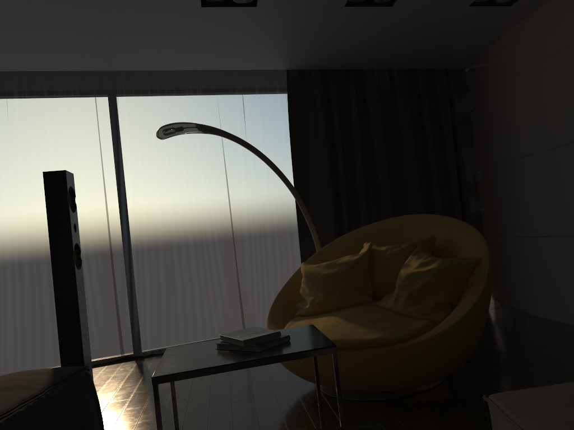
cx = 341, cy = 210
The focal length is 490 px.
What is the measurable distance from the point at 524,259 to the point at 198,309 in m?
3.06

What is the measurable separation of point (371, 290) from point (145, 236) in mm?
2485

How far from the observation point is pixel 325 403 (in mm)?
2743

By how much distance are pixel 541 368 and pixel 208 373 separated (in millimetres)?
2127

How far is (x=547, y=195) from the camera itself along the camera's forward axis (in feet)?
13.2

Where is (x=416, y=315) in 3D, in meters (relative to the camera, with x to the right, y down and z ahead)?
(0.41, 0.58, 2.71)

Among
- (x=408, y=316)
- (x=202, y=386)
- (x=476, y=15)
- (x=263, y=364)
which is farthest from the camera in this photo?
(x=476, y=15)

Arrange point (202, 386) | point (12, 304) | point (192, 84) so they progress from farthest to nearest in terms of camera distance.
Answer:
point (192, 84) > point (12, 304) > point (202, 386)

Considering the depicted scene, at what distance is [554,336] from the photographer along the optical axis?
3587 mm

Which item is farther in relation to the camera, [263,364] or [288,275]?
[288,275]

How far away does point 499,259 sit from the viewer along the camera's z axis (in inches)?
198

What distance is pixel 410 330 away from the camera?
8.45 ft

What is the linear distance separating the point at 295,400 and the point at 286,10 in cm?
255

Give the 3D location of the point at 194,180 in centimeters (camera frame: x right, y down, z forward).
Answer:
(-141, -28, 474)

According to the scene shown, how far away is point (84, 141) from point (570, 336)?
4338 mm

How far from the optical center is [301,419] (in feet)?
8.37

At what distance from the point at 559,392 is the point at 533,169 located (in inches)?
118

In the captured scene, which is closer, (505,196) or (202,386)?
(202,386)

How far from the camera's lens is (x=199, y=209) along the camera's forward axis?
4.75 m

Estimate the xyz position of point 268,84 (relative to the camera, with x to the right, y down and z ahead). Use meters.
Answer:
(-0.74, -1.29, 5.06)

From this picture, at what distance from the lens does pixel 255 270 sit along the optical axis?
4.89 metres

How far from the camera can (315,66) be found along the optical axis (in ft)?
15.2

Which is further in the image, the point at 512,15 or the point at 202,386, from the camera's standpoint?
the point at 512,15
